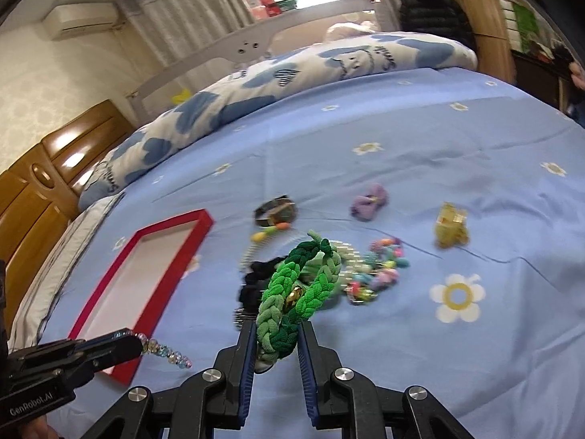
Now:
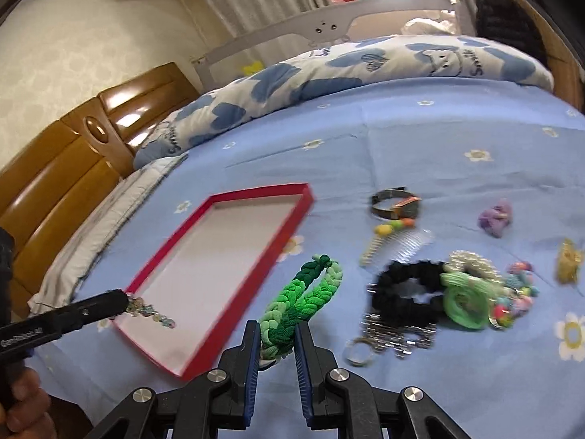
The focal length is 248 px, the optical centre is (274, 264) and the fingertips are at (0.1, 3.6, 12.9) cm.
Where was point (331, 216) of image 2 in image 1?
[224, 233]
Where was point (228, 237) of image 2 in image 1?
[149, 265]
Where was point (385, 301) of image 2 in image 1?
[245, 295]
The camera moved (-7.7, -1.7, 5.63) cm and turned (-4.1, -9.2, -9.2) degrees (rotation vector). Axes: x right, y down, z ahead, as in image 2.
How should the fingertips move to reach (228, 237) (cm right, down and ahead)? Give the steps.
Match in image 1: (149, 265)
Lens distortion: too large to triangulate
Depth ~ 36.0 cm
Right of the camera ~ -6.9 cm
Down from the camera ~ -4.0 cm
From the fingertips = (right, down, depth) - fingertips = (-6.9, -4.0, 36.0) - (0.1, 3.6, 12.9) = (-7.0, -7.6, 23.1) cm
Between the fingers? no
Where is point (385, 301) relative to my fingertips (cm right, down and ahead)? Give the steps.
Match in image 1: (245, 295)
Lens distortion: too large to triangulate
Depth ~ 17.3 cm
Right of the camera ~ 8.4 cm
Down from the camera ~ 2.8 cm
From the fingertips = (right, down, depth) - fingertips = (8.4, 2.8, 17.3) - (0.1, 3.6, 12.9) = (8.3, -0.8, 4.4) cm
Between the fingers? no
